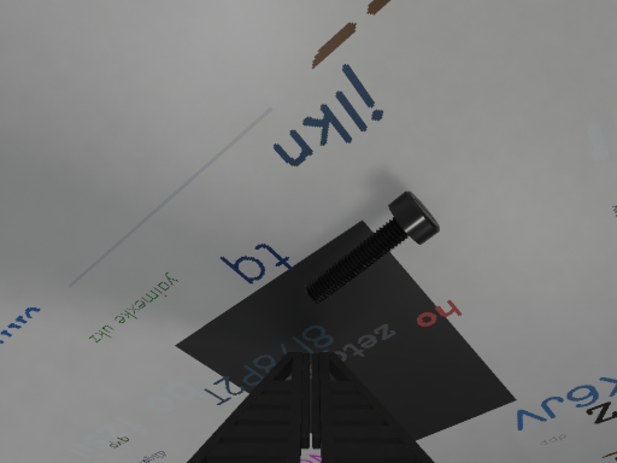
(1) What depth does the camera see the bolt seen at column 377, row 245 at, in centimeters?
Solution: around 8.0 cm
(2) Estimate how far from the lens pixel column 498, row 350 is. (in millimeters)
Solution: around 112 mm
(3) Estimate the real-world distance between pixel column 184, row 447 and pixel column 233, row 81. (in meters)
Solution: around 0.138 m
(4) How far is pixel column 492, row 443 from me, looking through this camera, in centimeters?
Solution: around 14.3 cm
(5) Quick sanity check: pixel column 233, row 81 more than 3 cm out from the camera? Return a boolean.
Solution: true
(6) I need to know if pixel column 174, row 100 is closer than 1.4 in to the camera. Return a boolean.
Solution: false
